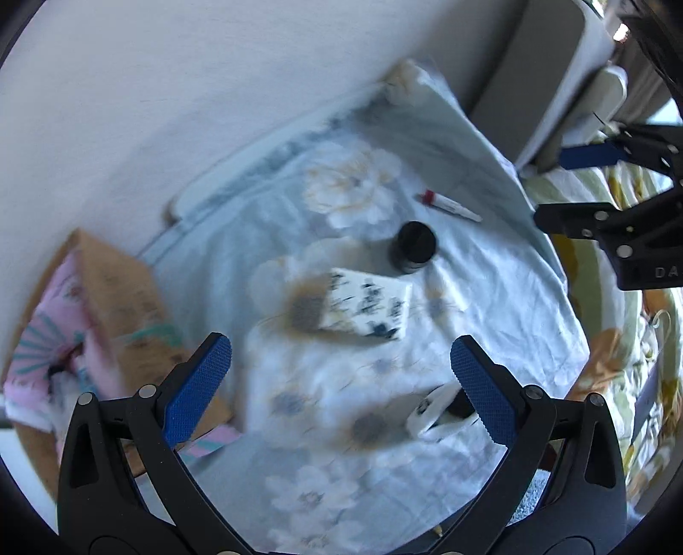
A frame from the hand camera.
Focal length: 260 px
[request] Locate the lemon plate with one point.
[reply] lemon plate not visible
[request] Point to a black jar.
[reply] (413, 246)
